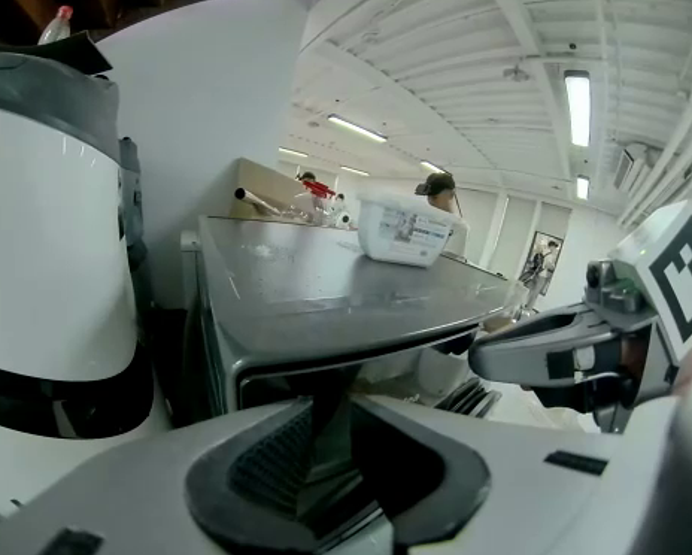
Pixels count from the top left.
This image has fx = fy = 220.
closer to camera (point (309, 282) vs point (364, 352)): Point (364, 352)
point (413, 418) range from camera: 7.7 centimetres
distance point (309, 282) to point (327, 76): 327.1 centimetres
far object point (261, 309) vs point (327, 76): Point (327, 76)
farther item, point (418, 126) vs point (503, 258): Point (503, 258)
